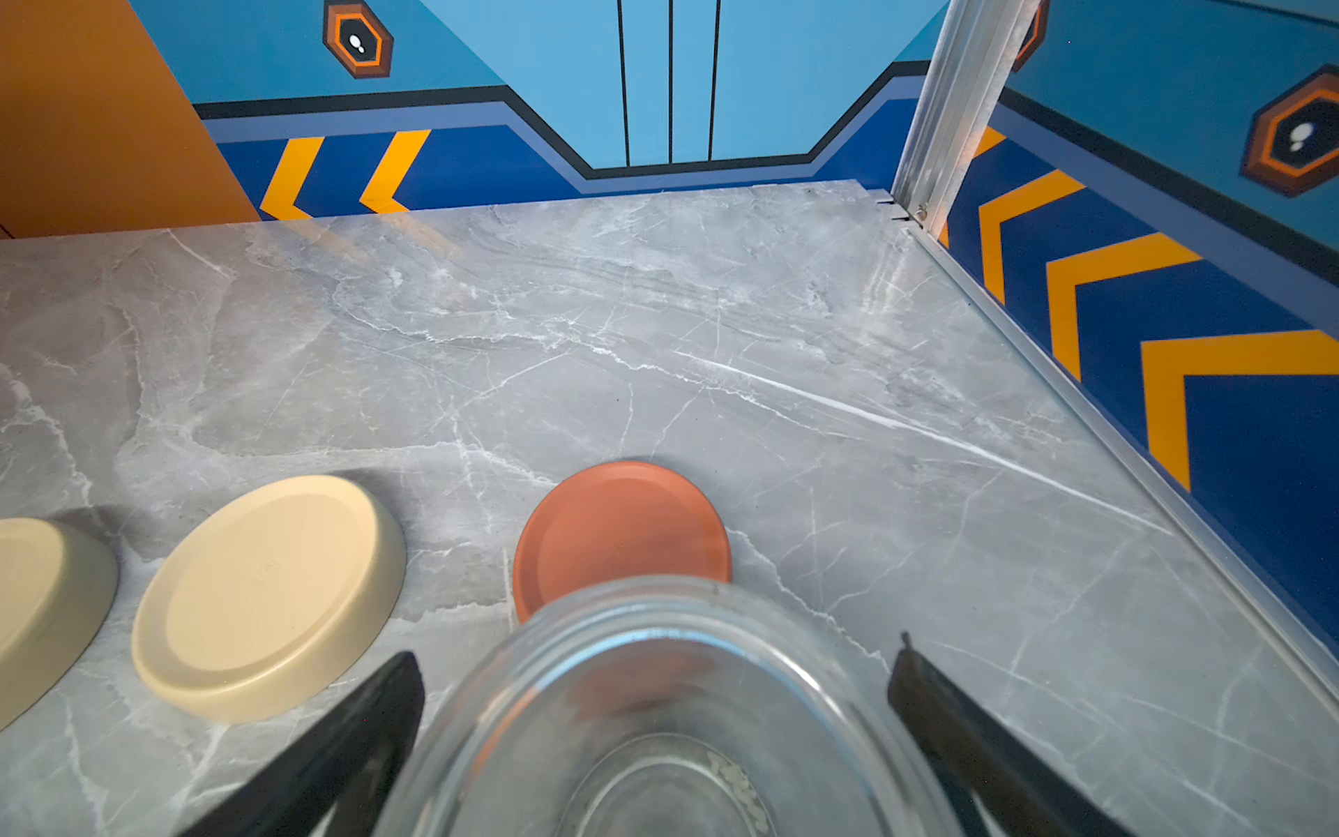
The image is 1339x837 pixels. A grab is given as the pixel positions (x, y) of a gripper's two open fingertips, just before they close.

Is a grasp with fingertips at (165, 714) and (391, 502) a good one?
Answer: Yes

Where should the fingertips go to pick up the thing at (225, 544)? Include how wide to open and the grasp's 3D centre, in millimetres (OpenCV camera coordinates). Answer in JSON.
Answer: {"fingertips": [[165, 716], [382, 497]], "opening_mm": 90, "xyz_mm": [-143, 67, 184]}

